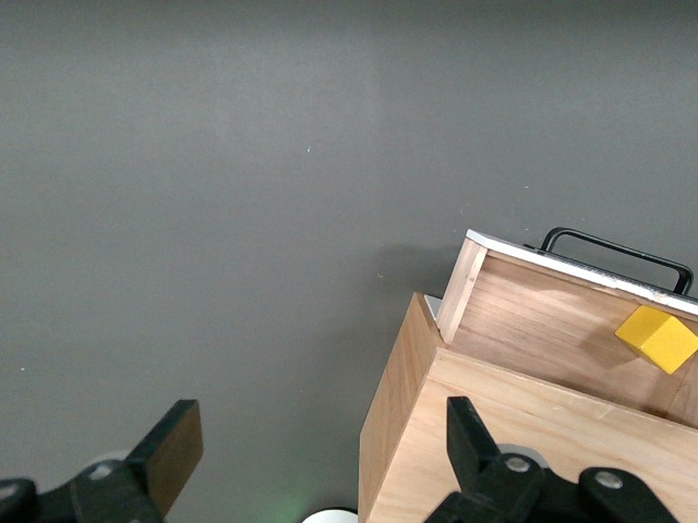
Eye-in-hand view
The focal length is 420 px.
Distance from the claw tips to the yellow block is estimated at 43 cm.
